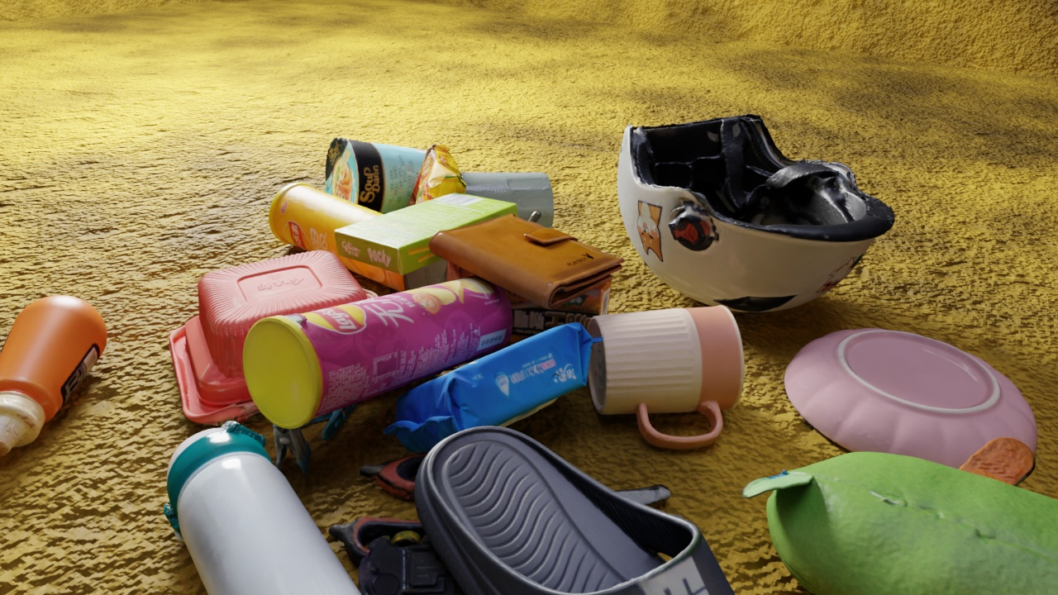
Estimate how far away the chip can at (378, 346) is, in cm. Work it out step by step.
Opposite edges: (245, 378), (512, 325)
True size across the view ≈ 20.0 cm
Size in pixels = √((512 − 245)² + (378 − 325)²) = 272 px
Focal length ≈ 760 px
Distance = focal length × true size ÷ size in pixels = 760 × 20.0 ÷ 272 = 55.9 cm
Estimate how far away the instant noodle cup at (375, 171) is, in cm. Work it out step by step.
Opposite edges: (325, 167), (416, 179)
True size across the view ≈ 11.3 cm
Size in pixels = √((416 − 325)² + (179 − 167)²) = 92 px
Distance = focal length × true size ÷ size in pixels = 760 × 11.3 ÷ 92 = 93.3 cm
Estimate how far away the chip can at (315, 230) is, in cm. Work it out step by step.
Opposite edges: (271, 202), (445, 276)
True size across the view ≈ 20.1 cm
Size in pixels = √((445 − 271)² + (276 − 202)²) = 189 px
Distance = focal length × true size ÷ size in pixels = 760 × 20.1 ÷ 189 = 80.8 cm
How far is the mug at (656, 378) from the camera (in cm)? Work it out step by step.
Opposite edges: (587, 377), (744, 377)
True size across the view ≈ 12.3 cm
Size in pixels = 744 − 587 = 157 px
Distance = focal length × true size ÷ size in pixels = 760 × 12.3 ÷ 157 = 59.5 cm
